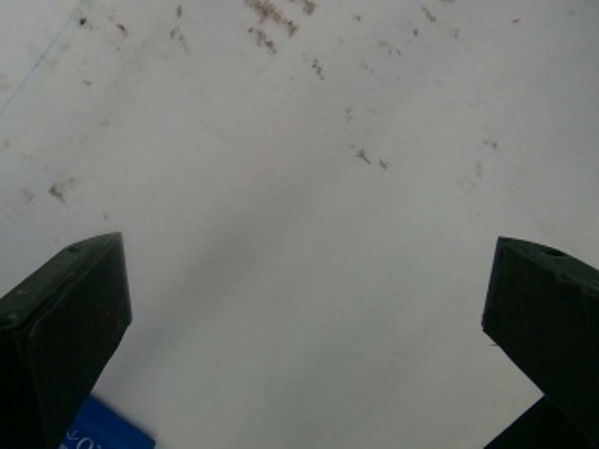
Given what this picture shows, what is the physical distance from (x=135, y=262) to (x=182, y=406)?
8.5 centimetres

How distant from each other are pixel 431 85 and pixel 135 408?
0.735ft

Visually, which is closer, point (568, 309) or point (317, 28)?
point (568, 309)

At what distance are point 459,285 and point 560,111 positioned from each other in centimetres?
9.9

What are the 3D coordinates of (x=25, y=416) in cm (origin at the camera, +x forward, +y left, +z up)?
(5.8, 4.2, -2.9)

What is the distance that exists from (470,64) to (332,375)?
171mm

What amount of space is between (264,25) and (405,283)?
0.474 ft

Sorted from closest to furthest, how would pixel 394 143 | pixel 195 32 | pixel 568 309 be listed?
pixel 568 309 < pixel 195 32 < pixel 394 143

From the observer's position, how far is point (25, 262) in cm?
18.2

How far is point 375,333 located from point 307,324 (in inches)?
1.47

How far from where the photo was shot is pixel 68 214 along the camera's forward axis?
0.595 ft

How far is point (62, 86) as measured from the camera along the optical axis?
0.568 ft

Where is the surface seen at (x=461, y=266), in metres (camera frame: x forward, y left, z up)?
(0.222, -0.085, -0.022)

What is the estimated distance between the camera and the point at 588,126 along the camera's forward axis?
215mm

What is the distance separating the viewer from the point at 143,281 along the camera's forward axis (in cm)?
19.5

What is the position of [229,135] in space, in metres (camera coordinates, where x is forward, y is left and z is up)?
(0.188, 0.033, 0.042)

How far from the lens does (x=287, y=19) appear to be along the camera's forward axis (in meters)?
0.18

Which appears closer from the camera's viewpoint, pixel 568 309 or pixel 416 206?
pixel 568 309

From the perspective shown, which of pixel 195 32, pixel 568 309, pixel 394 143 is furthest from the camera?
pixel 394 143

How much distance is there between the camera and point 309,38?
7.28 inches

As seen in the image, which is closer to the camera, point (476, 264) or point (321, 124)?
point (321, 124)

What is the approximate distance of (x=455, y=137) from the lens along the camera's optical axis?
20.6 cm

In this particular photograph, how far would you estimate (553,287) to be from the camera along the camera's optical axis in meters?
0.08
